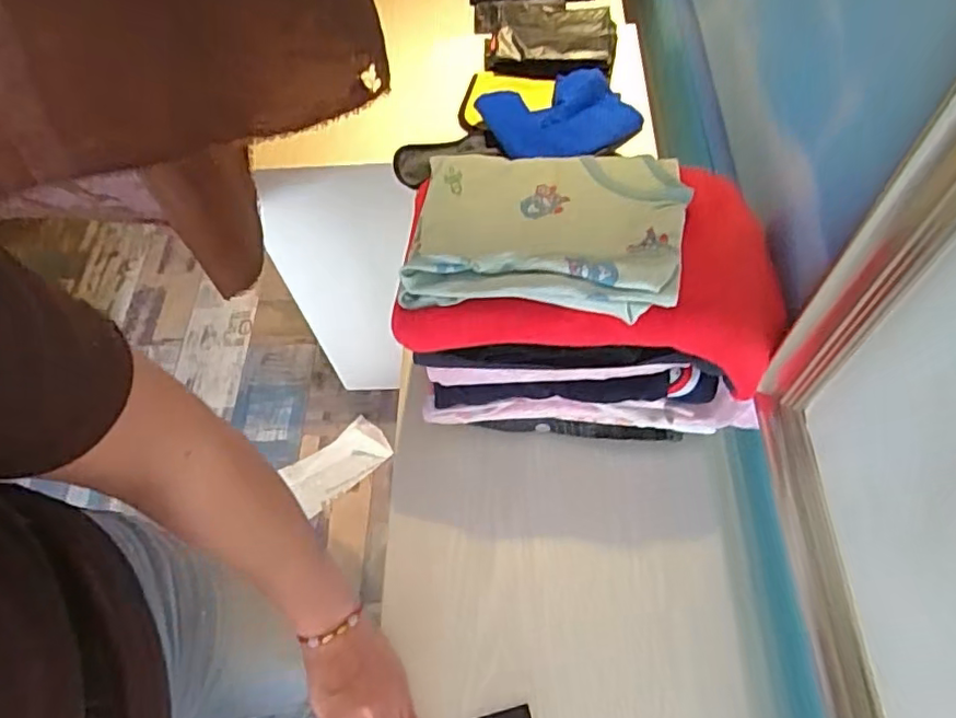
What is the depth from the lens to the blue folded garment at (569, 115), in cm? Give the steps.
Edges: (495, 143), (634, 108)
Real span parallel to the image plane ≈ 17.2 cm
Span in the image = √((634 − 495)² + (143 − 108)²) = 143 px
Focal length ≈ 640 px
Distance = focal length × real span ÷ span in the image = 640 × 17.2 ÷ 143 = 77.0 cm
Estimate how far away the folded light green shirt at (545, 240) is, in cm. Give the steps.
Edges: (414, 229), (682, 246)
Real span parallel to the image plane ≈ 20.6 cm
Span in the image = √((682 − 414)² + (246 − 229)²) = 269 px
Distance = focal length × real span ÷ span in the image = 640 × 20.6 ÷ 269 = 49.0 cm
